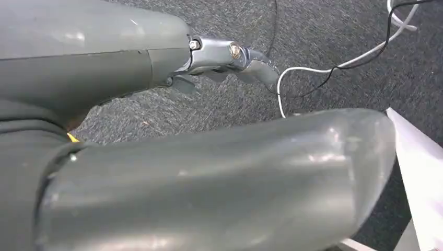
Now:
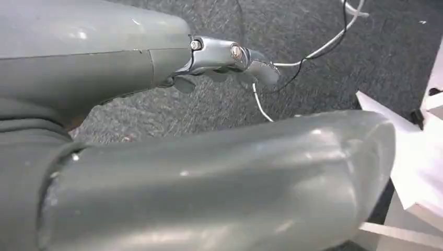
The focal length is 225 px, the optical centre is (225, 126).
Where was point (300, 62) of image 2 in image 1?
[331, 70]
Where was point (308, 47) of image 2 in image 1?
[342, 54]
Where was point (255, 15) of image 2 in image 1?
[290, 13]
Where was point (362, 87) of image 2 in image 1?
[395, 103]
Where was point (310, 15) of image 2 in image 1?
[349, 20]
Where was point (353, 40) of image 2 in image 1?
[393, 52]
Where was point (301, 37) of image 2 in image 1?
[336, 43]
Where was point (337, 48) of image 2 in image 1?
[375, 59]
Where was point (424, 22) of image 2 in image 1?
out of view
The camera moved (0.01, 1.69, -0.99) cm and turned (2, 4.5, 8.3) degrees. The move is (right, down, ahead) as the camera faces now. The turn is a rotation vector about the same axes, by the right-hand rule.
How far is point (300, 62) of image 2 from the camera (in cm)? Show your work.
In image 1: (331, 70)
Lens distortion: small
Without the rotation = (331, 70) rotated by (-2, -4.5, -8.3) degrees = (301, 67)
Shift in y = 67 - 62 = 5 px, too small to triangulate
Estimated depth ≈ 86.7 cm
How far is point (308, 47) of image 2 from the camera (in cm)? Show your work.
In image 1: (342, 54)
Lens distortion: small
Without the rotation = (342, 54) rotated by (-2, -4.5, -8.3) degrees = (309, 51)
Shift in y = 51 - 47 = 4 px, too small to triangulate
Estimated depth ≈ 88.8 cm
